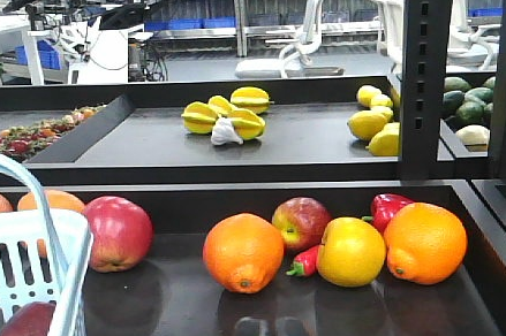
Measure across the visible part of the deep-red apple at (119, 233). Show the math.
Actual span ≈ 9.4 cm
Endpoints: (115, 197), (124, 270)
Apparent span = sqrt((124 - 115)^2 + (270 - 197)^2) = 74 px
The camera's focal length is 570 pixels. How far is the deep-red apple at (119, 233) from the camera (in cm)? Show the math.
Distance = focal length * actual span / apparent span = 570 * 9.4 / 74 = 72.4 cm
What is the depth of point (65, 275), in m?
0.424
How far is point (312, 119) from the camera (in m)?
1.418
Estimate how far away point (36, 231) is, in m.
0.523
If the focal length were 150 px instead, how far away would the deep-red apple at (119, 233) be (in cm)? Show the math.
Distance = focal length * actual span / apparent span = 150 * 9.4 / 74 = 19.1 cm
